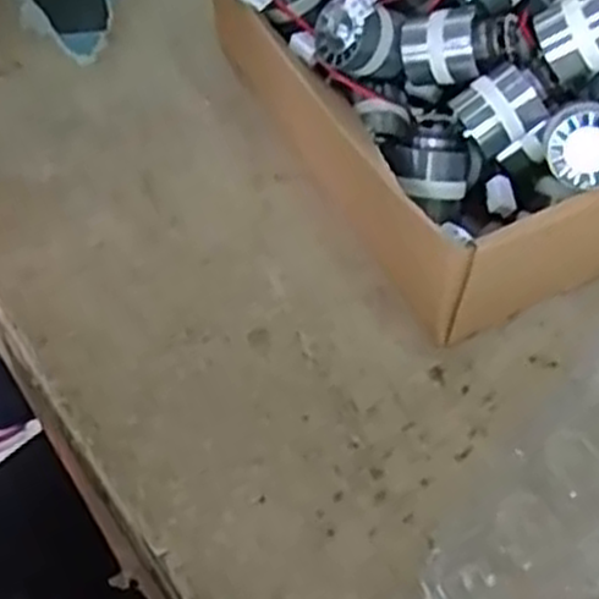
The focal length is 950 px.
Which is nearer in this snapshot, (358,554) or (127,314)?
(358,554)

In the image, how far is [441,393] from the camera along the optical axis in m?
0.383

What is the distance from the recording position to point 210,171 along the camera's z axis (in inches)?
17.34

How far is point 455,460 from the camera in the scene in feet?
1.207

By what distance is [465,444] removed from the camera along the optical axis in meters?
0.372

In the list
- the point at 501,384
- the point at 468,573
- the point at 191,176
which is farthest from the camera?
the point at 191,176

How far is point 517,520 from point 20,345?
0.679ft

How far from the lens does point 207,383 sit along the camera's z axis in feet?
1.251

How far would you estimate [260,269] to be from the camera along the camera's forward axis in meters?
0.410

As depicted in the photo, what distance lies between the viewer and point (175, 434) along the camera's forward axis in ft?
1.204

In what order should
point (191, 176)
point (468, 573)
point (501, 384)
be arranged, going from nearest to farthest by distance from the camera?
point (468, 573), point (501, 384), point (191, 176)

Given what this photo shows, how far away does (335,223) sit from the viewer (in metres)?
0.424

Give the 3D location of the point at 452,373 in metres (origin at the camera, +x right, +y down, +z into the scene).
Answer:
(0.062, 0.030, 0.388)

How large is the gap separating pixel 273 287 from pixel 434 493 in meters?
0.109

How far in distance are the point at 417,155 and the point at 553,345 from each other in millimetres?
100

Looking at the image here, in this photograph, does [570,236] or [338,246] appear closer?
[570,236]

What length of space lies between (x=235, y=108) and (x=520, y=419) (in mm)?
203

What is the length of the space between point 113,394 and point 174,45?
0.196 m

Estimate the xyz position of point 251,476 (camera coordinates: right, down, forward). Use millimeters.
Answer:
(-18, 66, 362)

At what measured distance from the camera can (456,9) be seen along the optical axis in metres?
0.378

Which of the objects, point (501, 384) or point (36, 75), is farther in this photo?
point (36, 75)

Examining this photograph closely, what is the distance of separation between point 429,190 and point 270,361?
94 mm

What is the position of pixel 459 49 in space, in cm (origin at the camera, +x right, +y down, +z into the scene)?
(6.3, -9.8, 37.2)
